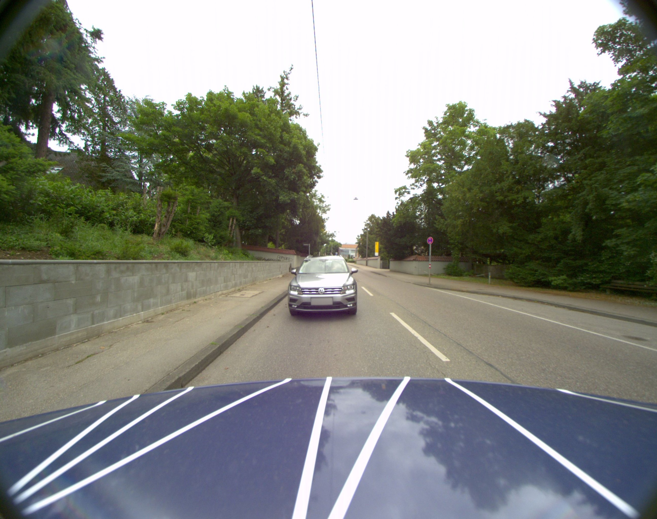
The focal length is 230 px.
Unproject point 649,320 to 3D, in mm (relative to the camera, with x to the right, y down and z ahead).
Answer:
(9239, 1690, 6671)

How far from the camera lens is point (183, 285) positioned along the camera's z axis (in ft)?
20.2

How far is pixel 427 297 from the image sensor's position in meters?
10.1

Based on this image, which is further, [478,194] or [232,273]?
[478,194]

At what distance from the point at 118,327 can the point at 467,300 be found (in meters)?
11.2

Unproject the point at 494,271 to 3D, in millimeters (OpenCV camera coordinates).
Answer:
(14836, 832, 20771)

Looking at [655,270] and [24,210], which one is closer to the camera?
[24,210]

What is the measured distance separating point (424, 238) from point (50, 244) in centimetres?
2740

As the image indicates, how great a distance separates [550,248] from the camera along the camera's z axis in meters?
13.3

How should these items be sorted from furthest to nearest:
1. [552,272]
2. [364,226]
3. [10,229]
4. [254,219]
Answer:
[364,226] → [254,219] → [552,272] → [10,229]

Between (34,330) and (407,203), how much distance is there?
81.0ft

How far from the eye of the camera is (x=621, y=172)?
29.9 ft

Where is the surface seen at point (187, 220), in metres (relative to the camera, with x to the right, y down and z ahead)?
(-6.71, -1.97, 10.86)

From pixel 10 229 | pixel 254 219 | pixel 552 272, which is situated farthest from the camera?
pixel 254 219

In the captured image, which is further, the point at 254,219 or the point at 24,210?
the point at 254,219

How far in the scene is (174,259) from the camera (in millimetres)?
7777

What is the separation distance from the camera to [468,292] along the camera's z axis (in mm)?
11761

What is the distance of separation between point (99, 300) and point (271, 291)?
708 centimetres

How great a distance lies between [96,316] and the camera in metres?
3.84

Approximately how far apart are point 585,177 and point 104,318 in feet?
55.6

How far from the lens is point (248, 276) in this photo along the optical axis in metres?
11.0

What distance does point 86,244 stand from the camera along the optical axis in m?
5.43

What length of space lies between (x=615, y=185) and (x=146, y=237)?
18592 millimetres
